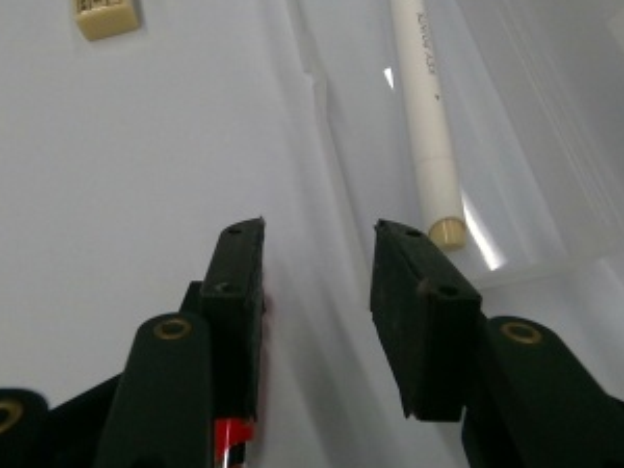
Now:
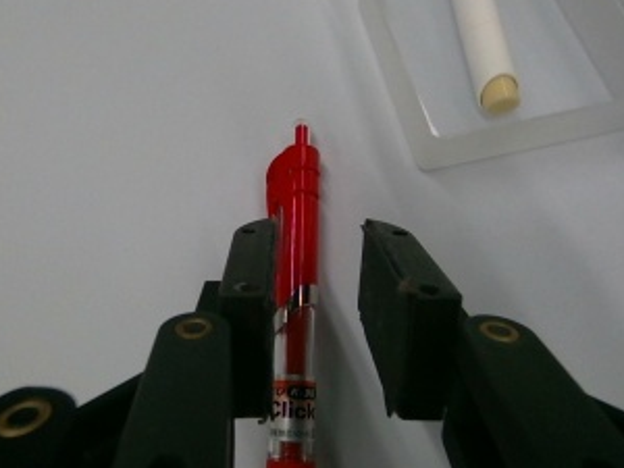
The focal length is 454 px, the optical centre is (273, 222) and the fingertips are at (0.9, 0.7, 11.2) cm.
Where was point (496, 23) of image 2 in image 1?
[446, 159]
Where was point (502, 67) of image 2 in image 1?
[450, 210]
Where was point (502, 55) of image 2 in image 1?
[450, 196]
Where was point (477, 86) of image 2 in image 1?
[425, 222]
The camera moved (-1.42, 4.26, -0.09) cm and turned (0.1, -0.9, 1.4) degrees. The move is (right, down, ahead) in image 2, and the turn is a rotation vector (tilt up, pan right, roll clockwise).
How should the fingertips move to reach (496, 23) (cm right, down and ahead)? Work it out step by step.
In image 1: (446, 159)
Lens distortion: small
Without the rotation = (446, 159) rotated by (-0.1, 0.9, -1.4) degrees = (453, 155)
Disparity in y = 155 − 23 = 132 px
Pixels from centre = 155 − 222 = -67 px
Depth = (focal length × move down − pixels from centre × move ahead) / disparity = (454 × 4.26 − (-67) × (-0.09)) / 132 = (1934.04 − 6.03) / 132 = 1928.01 / 132 = 14.6 cm
Right of the camera = (x − centre x) × depth / focal length = (496 − 273) × 14.6 / 454 = 7.2 cm
Down from the camera = (y − centre y) × depth / focal length = (23 − 222) × 14.6 / 454 = -6.4 cm
From the fingertips = (right, down, depth) − fingertips = (7.2, -6.4, 14.6) − (0.9, 0.7, 11.2) = (6.3, -7.1, 3.4) cm
Would the fingertips close on that exact spot? no
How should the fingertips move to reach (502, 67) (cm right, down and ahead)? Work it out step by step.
In image 1: (450, 210)
Lens distortion: small
Without the rotation = (450, 210) rotated by (-0.1, 0.9, -1.4) degrees = (458, 206)
Disparity in y = 206 − 67 = 139 px
Pixels from centre = 206 − 222 = -16 px
Depth = (focal length × move down − pixels from centre × move ahead) / disparity = (454 × 4.26 − (-16) × (-0.09)) / 139 = (1934.04 − 1.44) / 139 = 1932.6 / 139 = 13.9 cm
Right of the camera = (x − centre x) × depth / focal length = (502 − 273) × 13.9 / 454 = 7.0 cm
Down from the camera = (y − centre y) × depth / focal length = (67 − 222) × 13.9 / 454 = -4.7 cm
From the fingertips = (right, down, depth) − fingertips = (7.0, -4.7, 13.9) − (0.9, 0.7, 11.2) = (6.1, -5.4, 2.7) cm
Would the fingertips close on that exact spot? no
